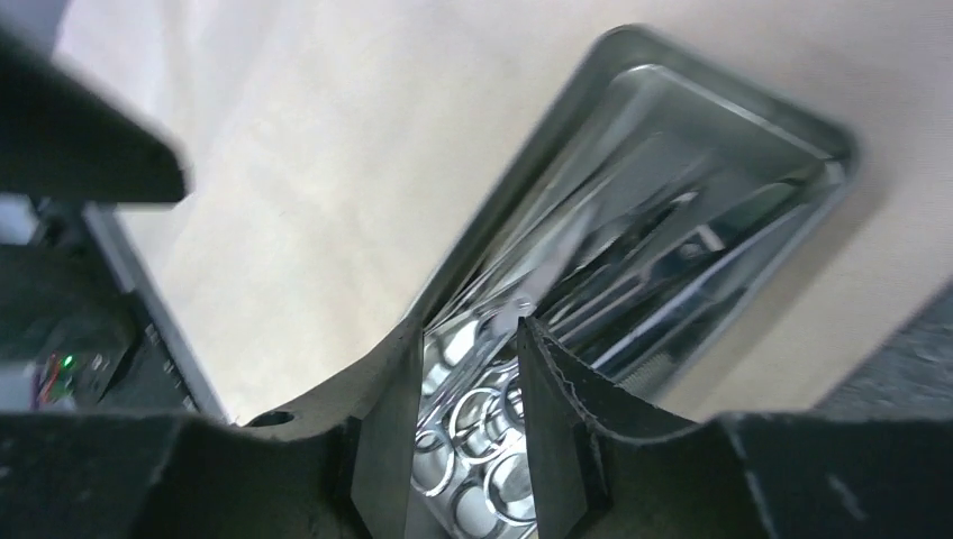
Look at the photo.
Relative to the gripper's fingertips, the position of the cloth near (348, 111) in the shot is higher.
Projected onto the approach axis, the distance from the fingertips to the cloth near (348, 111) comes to 5.6 inches.
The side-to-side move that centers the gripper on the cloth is 2.5 inches to the left.
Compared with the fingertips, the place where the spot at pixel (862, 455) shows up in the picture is lower.
